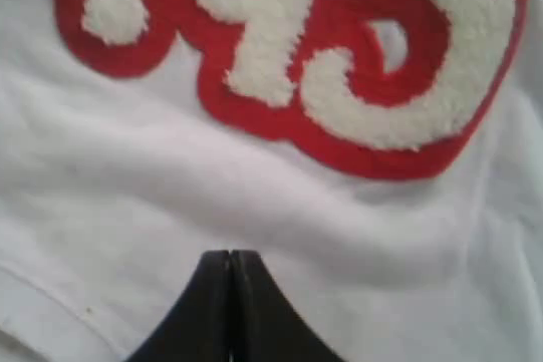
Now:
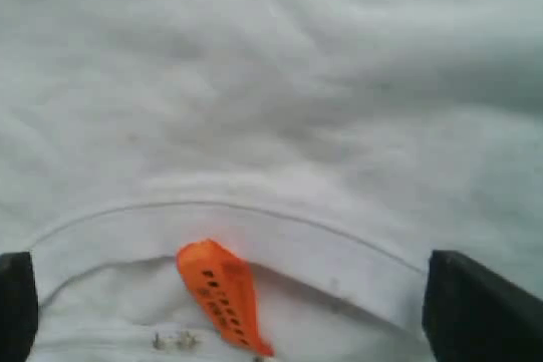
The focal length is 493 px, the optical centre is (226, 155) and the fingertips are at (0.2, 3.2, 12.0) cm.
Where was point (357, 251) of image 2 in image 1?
[37, 298]
